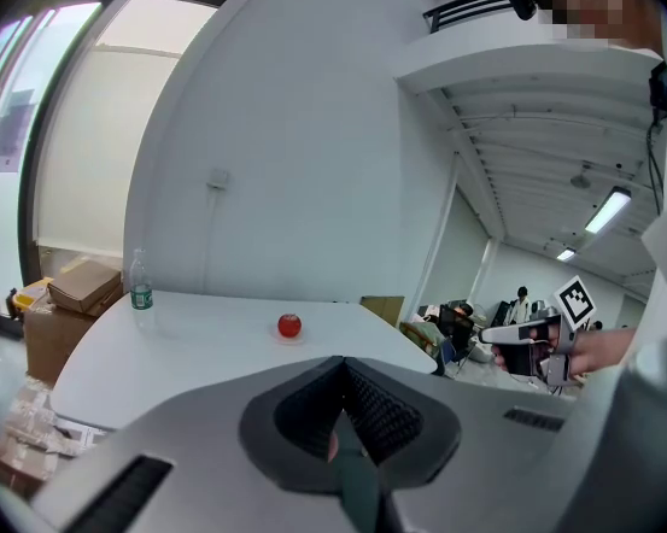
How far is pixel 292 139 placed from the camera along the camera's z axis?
74.3 centimetres

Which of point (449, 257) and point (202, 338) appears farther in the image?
point (449, 257)

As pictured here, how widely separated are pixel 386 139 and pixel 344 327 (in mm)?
1183

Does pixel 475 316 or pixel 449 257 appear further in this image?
pixel 475 316

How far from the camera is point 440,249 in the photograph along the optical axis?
240.6cm

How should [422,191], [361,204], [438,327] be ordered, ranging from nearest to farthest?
[361,204], [422,191], [438,327]

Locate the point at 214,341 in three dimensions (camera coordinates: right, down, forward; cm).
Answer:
(-35.1, 21.7, 45.9)

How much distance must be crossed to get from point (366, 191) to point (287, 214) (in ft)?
1.718

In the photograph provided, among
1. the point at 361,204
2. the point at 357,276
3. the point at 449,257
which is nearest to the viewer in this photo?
the point at 361,204

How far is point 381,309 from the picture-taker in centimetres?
152.4

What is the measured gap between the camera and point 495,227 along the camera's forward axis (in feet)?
12.001

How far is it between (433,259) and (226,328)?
1.949 metres

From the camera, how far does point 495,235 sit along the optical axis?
416.3 centimetres

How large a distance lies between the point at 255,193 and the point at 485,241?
18.927ft

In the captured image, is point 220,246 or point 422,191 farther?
point 422,191

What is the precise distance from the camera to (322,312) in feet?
2.730

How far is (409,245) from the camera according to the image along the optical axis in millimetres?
1524

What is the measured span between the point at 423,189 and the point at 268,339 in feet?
5.304

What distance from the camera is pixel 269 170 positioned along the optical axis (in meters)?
0.739

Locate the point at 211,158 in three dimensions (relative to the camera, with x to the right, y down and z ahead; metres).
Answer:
(-0.480, -0.425, 0.589)

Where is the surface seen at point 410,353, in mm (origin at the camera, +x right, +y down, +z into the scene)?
(302, 345, 636)

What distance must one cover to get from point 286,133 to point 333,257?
2.283ft

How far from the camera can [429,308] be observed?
287.3 centimetres
